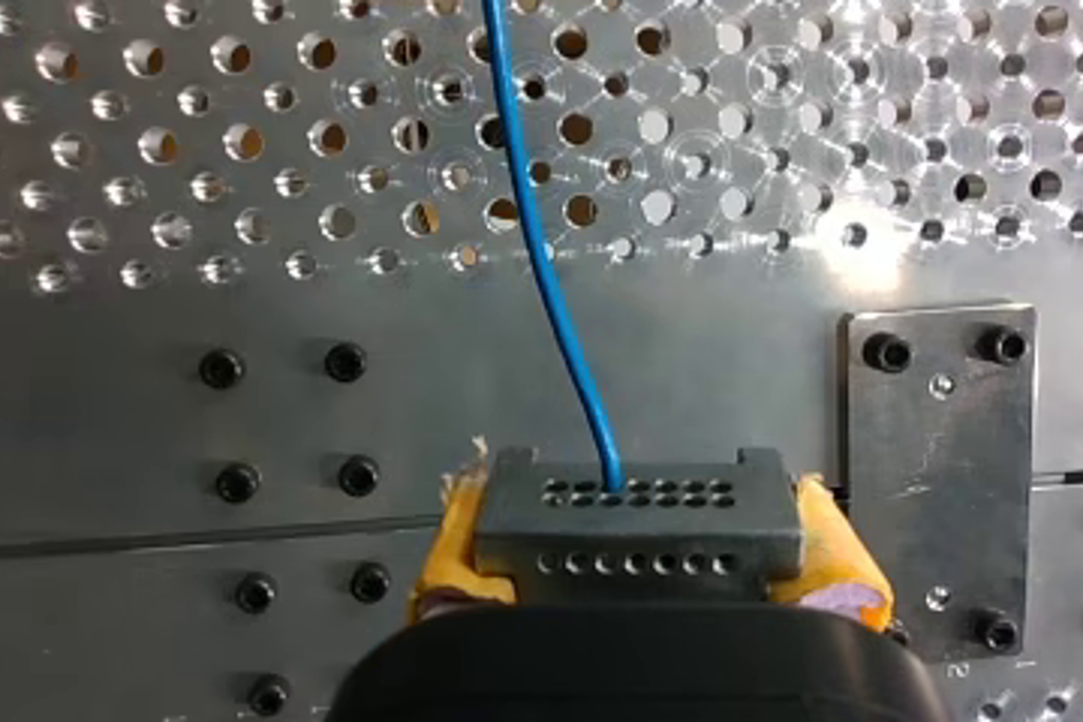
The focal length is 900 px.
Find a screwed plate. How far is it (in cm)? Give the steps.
Position in the image: (937, 464)
Opposite edges: (938, 308), (938, 660)
Size in pixels = 660 − 308 = 352 px
Actual size ≈ 10.0 cm
Distance = focal length × actual size / size in pixels = 900 × 10.0 / 352 = 25.6 cm
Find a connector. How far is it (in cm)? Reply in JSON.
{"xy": [639, 521], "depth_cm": 11.3}
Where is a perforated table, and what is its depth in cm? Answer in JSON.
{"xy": [163, 148], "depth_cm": 21.9}
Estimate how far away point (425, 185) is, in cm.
22.5
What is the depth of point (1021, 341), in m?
0.236
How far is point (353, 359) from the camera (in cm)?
23.0
